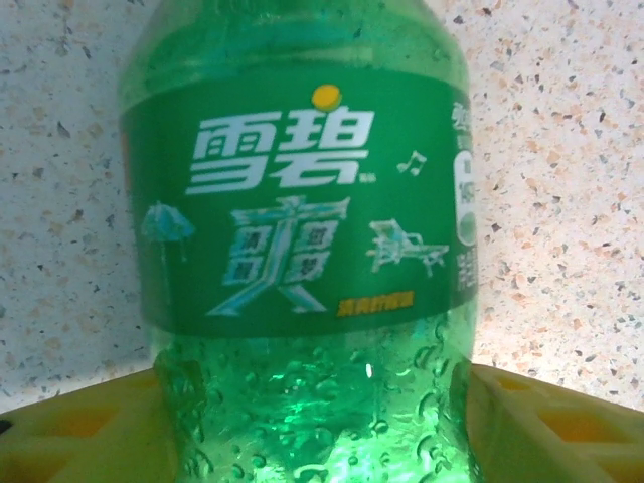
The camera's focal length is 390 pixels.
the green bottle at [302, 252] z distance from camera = 0.061 meters
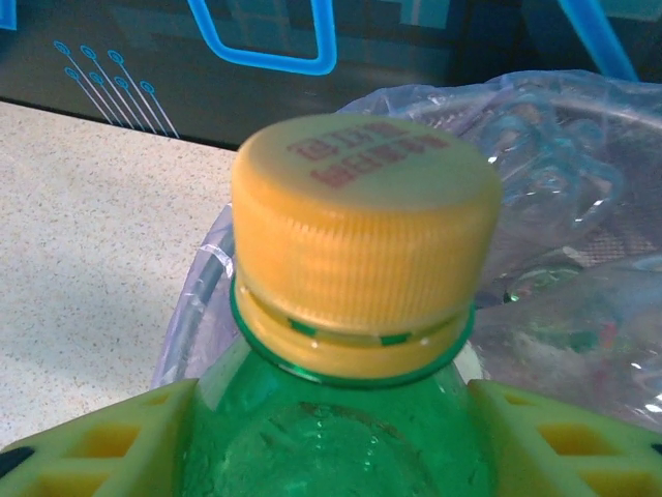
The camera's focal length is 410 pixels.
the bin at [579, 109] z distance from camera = 0.166 meters
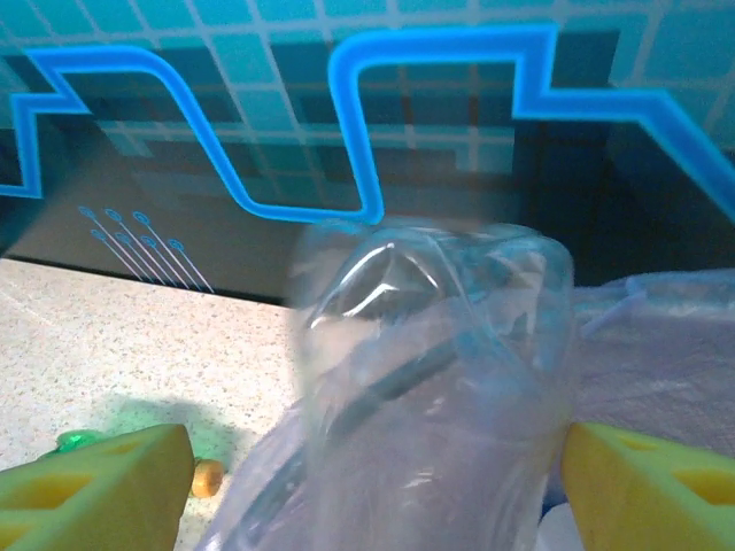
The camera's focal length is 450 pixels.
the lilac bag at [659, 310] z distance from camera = 0.124 meters
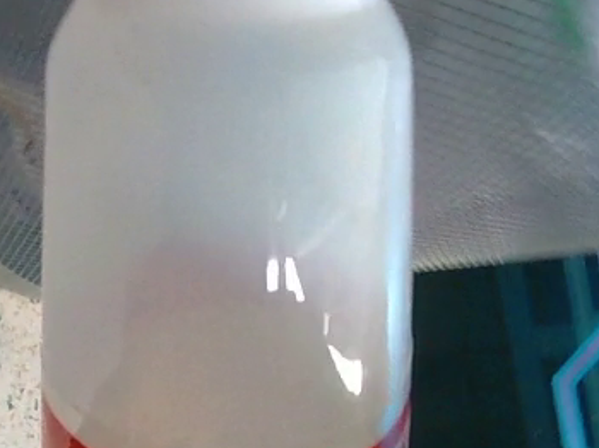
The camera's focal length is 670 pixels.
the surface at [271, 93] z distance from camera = 0.047 meters
